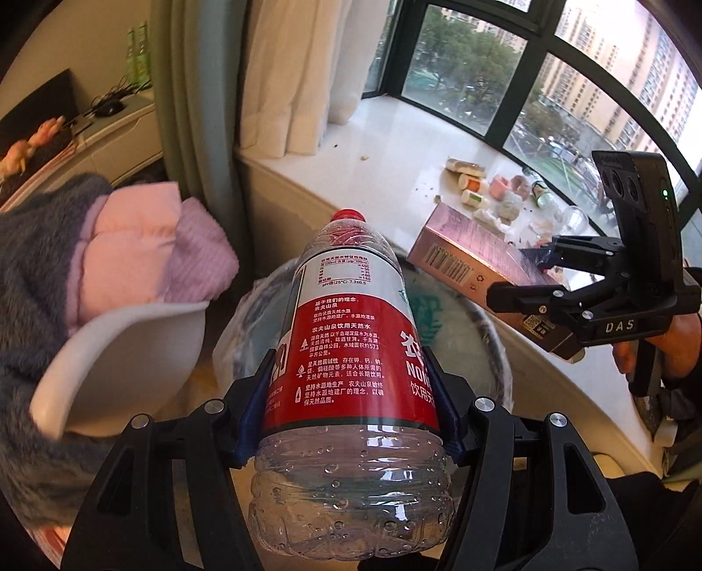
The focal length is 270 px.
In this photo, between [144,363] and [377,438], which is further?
[144,363]

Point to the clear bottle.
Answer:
(351,352)

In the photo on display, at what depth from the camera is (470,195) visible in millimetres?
526

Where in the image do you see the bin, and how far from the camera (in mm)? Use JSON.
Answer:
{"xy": [492, 334], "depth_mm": 242}

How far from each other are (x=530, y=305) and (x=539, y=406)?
18.29 inches

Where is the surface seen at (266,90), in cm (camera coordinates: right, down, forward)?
(-17.2, -40.3, 43.1)

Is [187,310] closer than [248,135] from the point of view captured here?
Yes

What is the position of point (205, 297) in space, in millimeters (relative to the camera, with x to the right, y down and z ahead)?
(-238, 20, 402)

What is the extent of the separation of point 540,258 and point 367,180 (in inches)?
16.14

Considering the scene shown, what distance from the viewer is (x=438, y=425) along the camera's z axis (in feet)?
0.25

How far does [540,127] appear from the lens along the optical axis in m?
0.67

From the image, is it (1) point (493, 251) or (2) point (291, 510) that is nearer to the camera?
(2) point (291, 510)

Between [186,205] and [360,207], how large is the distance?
32.9 centimetres

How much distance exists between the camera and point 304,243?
2.190 ft

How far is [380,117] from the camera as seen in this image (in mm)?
759

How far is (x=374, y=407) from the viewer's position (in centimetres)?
7.0

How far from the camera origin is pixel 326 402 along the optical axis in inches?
2.77

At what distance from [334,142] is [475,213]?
14.67 inches

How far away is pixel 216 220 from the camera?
54.2cm
